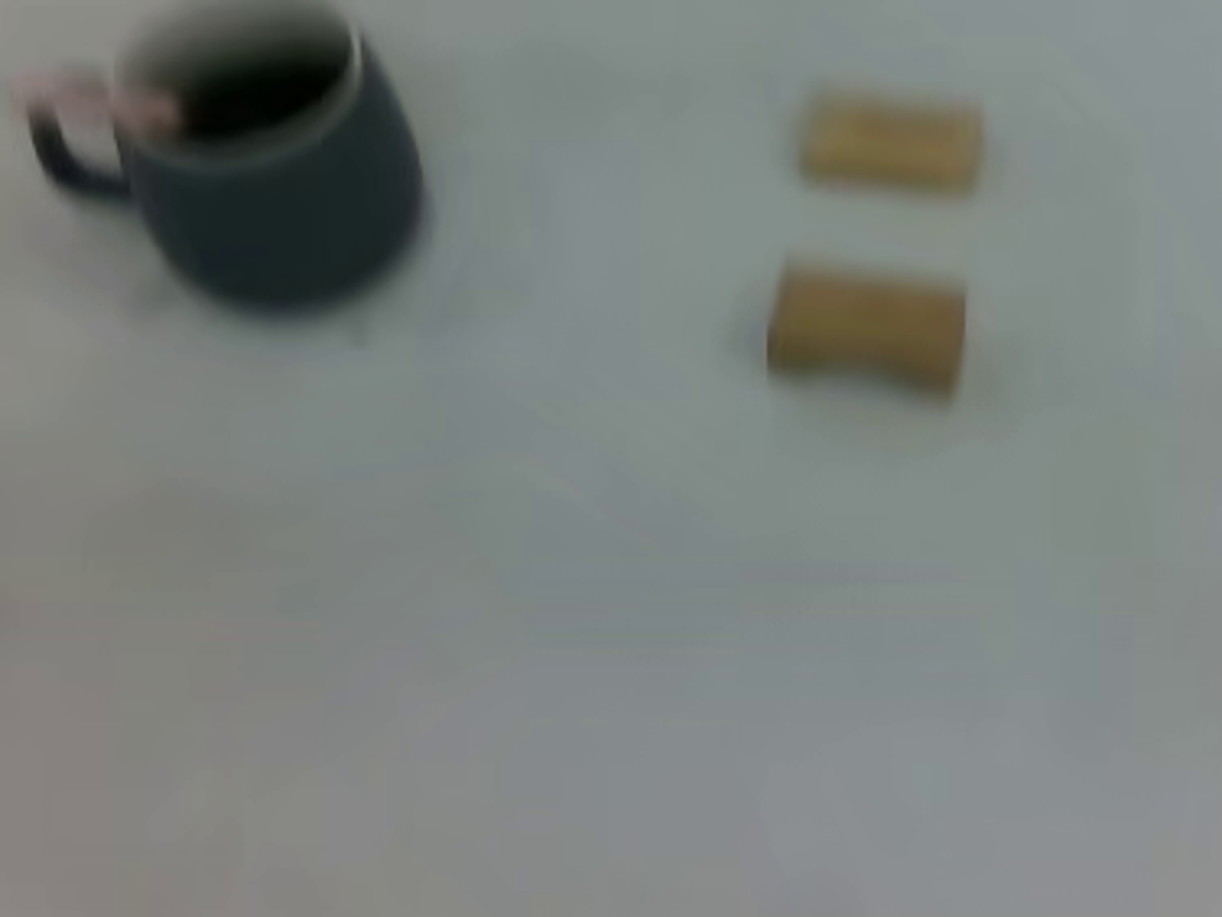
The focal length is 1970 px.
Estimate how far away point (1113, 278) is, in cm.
67.1
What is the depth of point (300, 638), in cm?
59.5
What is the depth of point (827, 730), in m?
0.576
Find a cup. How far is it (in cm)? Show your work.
Position in the image: (264, 141)
Opposite edges: (159, 21), (312, 304)
Size in the image = √((312 − 159)² + (304 − 21)²) = 322 px
True size ≈ 10.4 cm
Distance from the camera = focal length × true size ÷ size in the image = 1970 × 10.4 ÷ 322 = 63.6 cm
